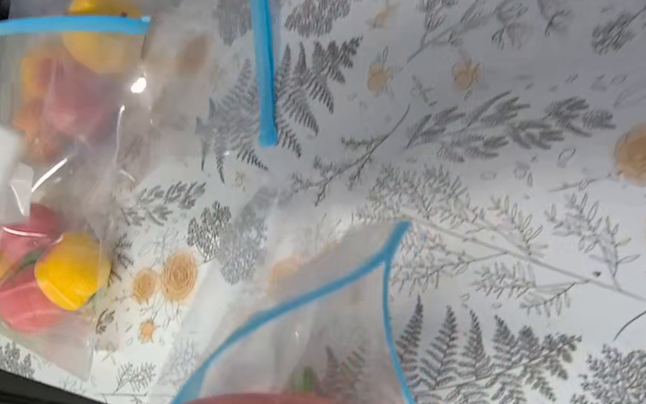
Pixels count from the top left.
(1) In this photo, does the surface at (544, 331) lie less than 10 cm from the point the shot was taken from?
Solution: No
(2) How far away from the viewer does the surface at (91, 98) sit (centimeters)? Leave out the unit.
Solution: 45.0
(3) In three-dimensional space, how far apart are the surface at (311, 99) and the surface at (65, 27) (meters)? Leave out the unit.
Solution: 0.240
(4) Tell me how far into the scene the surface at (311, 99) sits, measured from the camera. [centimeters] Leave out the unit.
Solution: 39.9
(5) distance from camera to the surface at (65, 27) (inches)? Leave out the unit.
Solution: 17.3
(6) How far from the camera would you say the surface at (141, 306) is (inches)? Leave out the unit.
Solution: 16.6
